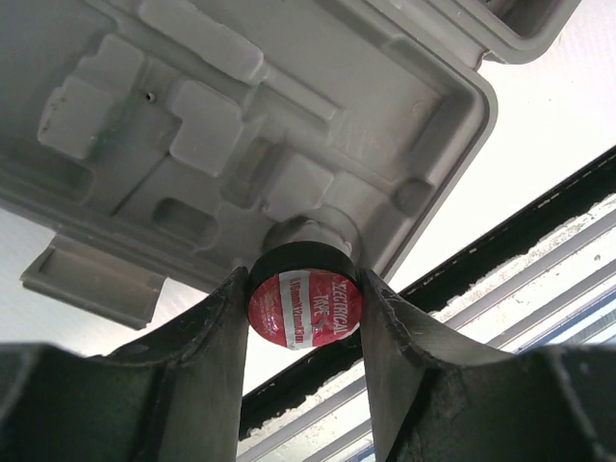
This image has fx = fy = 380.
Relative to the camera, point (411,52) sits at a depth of 13.9 centimetres.
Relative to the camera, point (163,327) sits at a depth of 9.0 centimetres.
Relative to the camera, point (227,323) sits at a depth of 9.9 centimetres.
